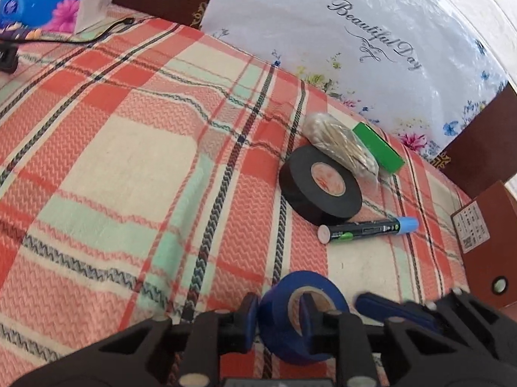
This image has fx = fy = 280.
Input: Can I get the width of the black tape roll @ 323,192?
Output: Approximately 2.9 inches
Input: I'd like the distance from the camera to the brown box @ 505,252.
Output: Approximately 11.1 inches
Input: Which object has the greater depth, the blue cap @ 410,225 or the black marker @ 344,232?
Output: The blue cap
